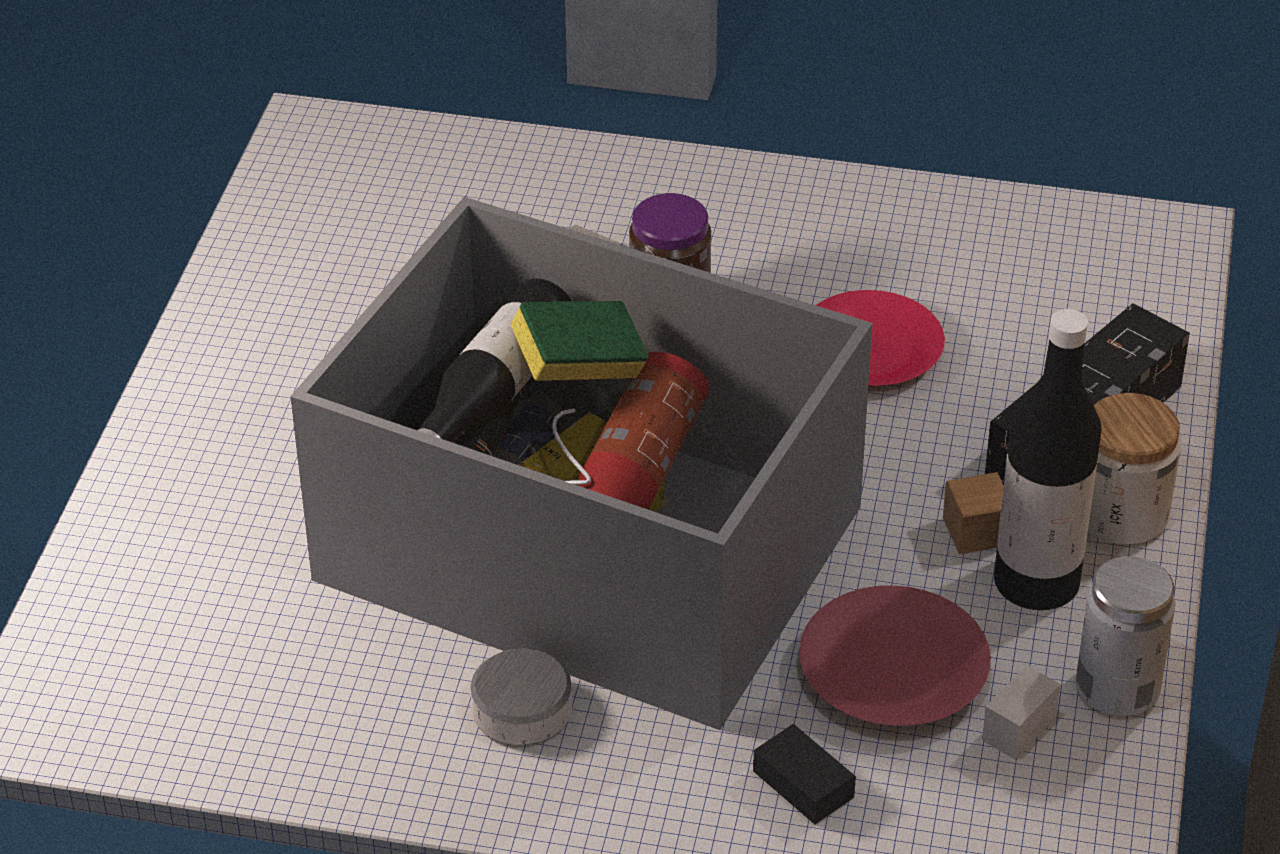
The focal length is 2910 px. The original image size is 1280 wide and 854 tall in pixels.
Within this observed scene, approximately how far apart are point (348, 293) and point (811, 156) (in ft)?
5.579

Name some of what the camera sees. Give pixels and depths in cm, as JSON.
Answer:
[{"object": "jar", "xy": [1125, 636], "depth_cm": 238.4}, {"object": "plate", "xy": [895, 655], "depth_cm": 250.3}]

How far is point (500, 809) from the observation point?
2.385m

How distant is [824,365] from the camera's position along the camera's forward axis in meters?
2.539

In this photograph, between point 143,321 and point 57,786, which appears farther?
point 143,321

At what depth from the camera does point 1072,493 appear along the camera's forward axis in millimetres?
2455

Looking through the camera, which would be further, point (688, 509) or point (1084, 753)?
point (688, 509)

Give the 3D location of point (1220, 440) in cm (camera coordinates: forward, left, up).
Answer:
(398.0, -79.4, -1.8)

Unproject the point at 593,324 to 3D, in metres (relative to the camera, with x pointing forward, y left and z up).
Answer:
(2.541, 0.041, 0.090)

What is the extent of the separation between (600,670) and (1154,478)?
516 millimetres

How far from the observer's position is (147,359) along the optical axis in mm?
2798

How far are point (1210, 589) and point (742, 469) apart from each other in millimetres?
1288

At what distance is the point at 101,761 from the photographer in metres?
2.425

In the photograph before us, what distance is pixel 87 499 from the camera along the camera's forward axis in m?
2.656

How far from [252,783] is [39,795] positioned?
0.179 m

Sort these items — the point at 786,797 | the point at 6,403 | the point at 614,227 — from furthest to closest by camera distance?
the point at 6,403, the point at 614,227, the point at 786,797

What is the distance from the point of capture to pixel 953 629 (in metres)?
2.513

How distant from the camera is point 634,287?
2.586 meters
